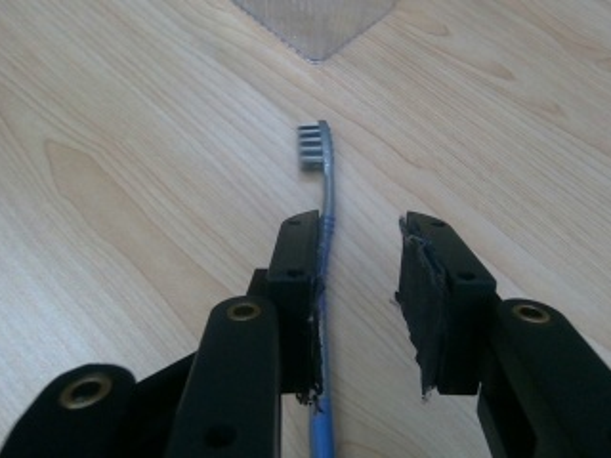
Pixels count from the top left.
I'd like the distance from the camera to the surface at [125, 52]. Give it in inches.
9.5 inches

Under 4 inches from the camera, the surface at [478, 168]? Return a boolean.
false

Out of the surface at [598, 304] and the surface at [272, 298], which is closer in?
the surface at [272, 298]

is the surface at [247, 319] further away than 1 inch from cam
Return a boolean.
true

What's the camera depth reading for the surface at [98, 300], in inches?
7.3 inches

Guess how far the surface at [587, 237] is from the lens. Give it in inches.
8.3 inches

